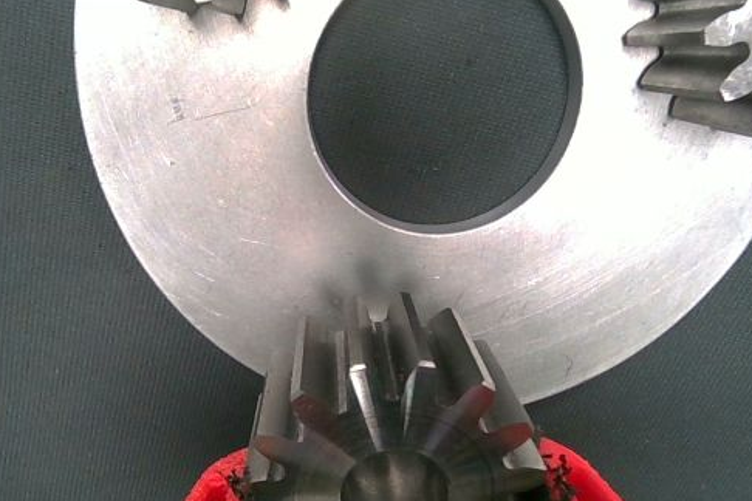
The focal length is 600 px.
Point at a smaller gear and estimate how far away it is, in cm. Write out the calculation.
Position in the image: (392, 453)
Opposite edges: (249, 471), (530, 427)
Span in pixels = √((530 - 249)² + (471 - 427)²) = 284 px
Physical span ≈ 3.9 cm
Distance from the camera = focal length × physical span / span in pixels = 600 × 3.9 / 284 = 8.2 cm
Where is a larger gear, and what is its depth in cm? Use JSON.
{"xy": [735, 27], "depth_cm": 7.9}
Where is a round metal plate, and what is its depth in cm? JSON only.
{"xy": [573, 274], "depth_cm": 12.1}
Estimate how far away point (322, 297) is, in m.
0.124
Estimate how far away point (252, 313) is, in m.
0.125
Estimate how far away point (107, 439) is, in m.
0.148
